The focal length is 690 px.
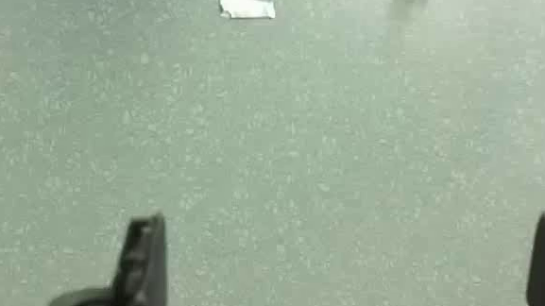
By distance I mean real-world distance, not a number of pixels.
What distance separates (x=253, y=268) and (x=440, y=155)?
0.562 ft

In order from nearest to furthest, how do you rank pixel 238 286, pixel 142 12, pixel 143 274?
pixel 143 274
pixel 142 12
pixel 238 286

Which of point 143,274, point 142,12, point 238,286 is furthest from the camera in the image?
point 238,286

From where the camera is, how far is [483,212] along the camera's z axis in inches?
22.52

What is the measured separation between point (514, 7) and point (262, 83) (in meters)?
0.204

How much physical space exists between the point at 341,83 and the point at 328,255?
13.5 centimetres

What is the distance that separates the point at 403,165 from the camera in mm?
551

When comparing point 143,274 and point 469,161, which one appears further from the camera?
point 469,161

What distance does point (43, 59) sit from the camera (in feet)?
1.571

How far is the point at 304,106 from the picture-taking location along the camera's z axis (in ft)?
1.724

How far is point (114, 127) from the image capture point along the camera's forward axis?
497 mm

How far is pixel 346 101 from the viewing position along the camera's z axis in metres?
0.532

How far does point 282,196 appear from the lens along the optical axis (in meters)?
0.533

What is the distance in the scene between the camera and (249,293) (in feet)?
1.773

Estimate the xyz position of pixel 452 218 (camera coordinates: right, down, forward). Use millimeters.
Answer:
(142, 52, 567)

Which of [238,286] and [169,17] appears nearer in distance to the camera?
[169,17]

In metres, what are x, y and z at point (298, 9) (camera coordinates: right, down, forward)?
(0.018, -0.105, 0.513)

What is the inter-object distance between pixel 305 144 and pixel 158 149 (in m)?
0.112

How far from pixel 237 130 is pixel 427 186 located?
0.521ft

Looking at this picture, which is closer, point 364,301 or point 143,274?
point 143,274

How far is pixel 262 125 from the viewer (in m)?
0.521

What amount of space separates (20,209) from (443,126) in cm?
32.7

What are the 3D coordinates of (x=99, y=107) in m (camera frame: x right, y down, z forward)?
(-0.125, -0.033, 0.492)
